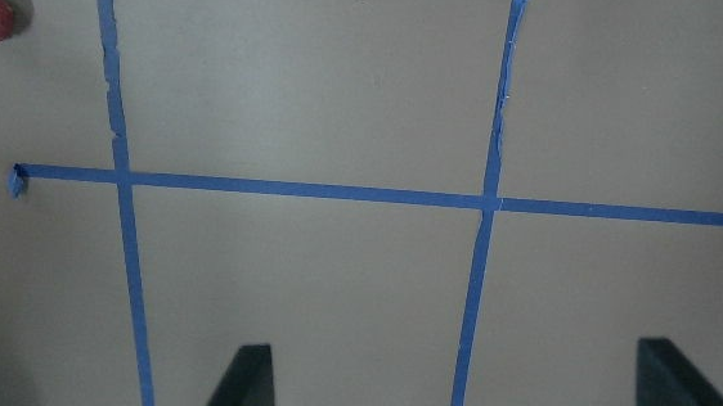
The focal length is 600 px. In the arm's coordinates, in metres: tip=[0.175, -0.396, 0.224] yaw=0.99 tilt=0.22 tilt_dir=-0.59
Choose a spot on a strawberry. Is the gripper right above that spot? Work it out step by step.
Strawberry: pixel (1, 10)
Where the gripper would land: (427, 117)
Gap right in the image ≈ -0.241 m
Gap up in the image ≈ 0.074 m
Image right, in the arm's axes = (cos(yaw), sin(yaw)) = (cos(0.99), sin(0.99)) = (0.549, 0.836)
Image up, in the arm's axes = (-sin(yaw), cos(yaw)) = (-0.836, 0.549)
Move = gap right × image right + gap up × image up = -0.241 × (0.549, 0.836) + 0.074 × (-0.836, 0.549) = (-0.194, -0.161) m
Target = tip + move = (0.175, -0.396) + (-0.194, -0.161) = (-0.019, -0.557) m
Distance to move = √((-0.194)² + (-0.161)²) = 0.252 m
Lined up (within 0.02 m)? 0.252 ≥ 0.02, so no
